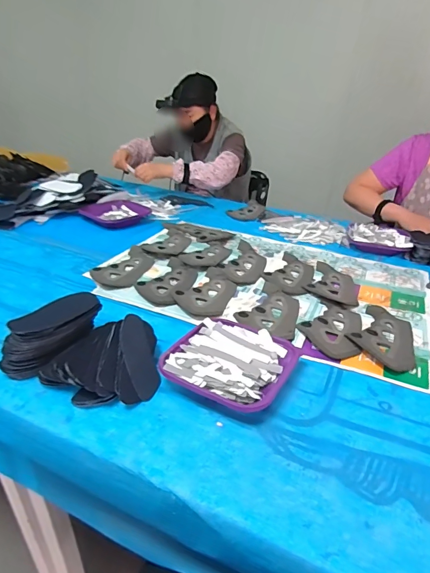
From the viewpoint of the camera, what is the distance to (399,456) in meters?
0.475

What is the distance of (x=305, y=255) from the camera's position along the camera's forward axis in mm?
1071

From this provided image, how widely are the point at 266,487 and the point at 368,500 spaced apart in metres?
0.119

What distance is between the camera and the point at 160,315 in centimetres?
75.4

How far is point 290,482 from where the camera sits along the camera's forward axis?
43.5 cm

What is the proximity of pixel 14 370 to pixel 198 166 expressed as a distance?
45.61 inches

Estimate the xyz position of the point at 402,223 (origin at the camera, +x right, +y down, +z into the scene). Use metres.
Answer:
(0.664, -0.222, 1.345)

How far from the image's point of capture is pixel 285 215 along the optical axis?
1357 millimetres

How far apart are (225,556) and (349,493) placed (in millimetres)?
160

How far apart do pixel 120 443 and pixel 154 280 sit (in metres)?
0.464

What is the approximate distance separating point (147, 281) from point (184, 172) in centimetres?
77.8

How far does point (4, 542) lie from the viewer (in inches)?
43.76

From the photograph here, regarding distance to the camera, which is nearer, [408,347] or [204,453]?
[204,453]

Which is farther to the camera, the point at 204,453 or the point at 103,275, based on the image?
the point at 103,275

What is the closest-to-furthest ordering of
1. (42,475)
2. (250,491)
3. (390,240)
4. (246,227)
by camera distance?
(250,491), (42,475), (390,240), (246,227)

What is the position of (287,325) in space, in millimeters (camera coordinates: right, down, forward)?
(143, 78, 737)

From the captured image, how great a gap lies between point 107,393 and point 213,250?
2.024ft

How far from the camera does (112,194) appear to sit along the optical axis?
1.344 meters

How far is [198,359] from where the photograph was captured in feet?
1.910

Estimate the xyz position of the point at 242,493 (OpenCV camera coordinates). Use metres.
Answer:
(0.032, 0.237, 0.417)

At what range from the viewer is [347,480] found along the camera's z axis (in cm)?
44.2

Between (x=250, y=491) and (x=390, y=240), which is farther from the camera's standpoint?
(x=390, y=240)

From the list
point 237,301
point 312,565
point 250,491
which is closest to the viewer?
point 312,565
